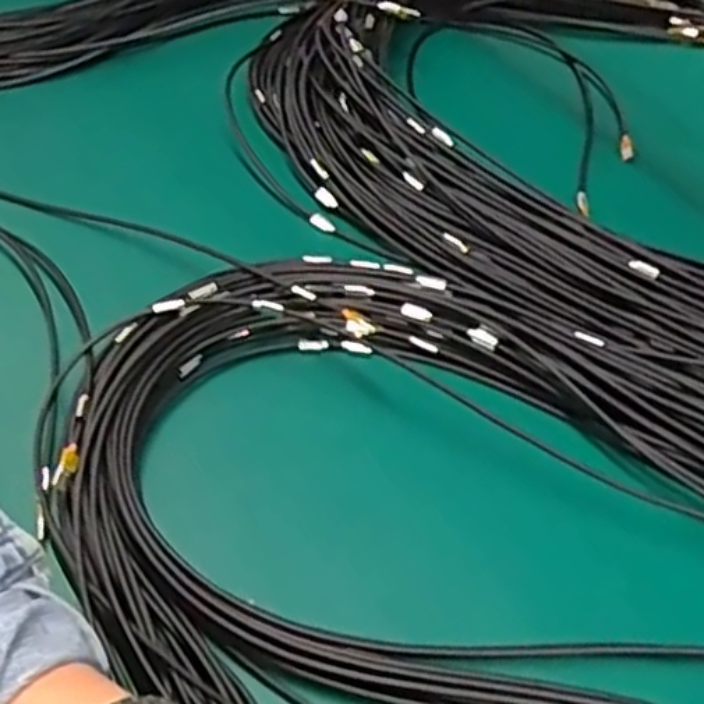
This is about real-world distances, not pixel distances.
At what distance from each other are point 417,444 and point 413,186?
0.183 meters

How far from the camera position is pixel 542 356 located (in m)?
0.552

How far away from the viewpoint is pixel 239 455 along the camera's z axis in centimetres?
52.8

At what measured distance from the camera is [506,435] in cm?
53.5

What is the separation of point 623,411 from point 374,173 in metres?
0.228

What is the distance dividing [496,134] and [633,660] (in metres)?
0.397

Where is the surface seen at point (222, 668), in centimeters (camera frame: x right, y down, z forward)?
(-5.7, 13.8, 42.9)

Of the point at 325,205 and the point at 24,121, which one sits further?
the point at 24,121

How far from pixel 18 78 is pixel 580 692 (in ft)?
1.945

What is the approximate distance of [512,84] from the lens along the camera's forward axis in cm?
76.4

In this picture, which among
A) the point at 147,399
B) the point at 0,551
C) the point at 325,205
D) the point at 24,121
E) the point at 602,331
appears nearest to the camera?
the point at 0,551

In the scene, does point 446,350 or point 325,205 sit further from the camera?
point 325,205

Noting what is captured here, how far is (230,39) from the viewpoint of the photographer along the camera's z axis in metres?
0.784

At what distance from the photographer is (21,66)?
0.729m

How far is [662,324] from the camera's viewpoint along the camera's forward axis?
0.573 metres

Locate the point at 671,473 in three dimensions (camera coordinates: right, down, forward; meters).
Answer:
(0.165, 0.062, 0.518)

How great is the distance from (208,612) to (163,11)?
0.537m

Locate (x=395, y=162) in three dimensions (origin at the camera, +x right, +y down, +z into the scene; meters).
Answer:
(0.029, -0.126, 0.639)

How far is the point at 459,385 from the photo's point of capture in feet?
1.813

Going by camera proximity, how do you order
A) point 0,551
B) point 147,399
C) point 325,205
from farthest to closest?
point 325,205 > point 147,399 > point 0,551

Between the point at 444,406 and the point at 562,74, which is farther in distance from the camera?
the point at 562,74

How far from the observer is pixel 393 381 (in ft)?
1.827

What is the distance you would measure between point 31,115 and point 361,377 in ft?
1.319
